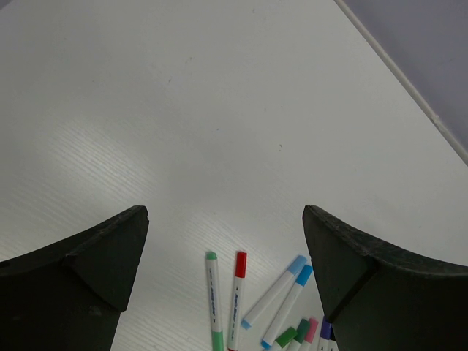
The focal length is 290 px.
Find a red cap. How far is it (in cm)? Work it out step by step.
Location: (241, 262)
Opposite edges: (240, 277), (242, 252)
Span in pixels = √((242 − 240)² + (277 − 252)²) = 25 px
True span ≈ 3.1 cm
Distance from the camera = focal length × true span ÷ span in pixels = 290 × 3.1 ÷ 25 = 36.0 cm
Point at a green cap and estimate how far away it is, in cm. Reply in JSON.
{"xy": [288, 336], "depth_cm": 37.7}
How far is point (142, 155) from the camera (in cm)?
32.1
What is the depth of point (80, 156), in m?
0.295
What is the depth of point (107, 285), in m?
0.104
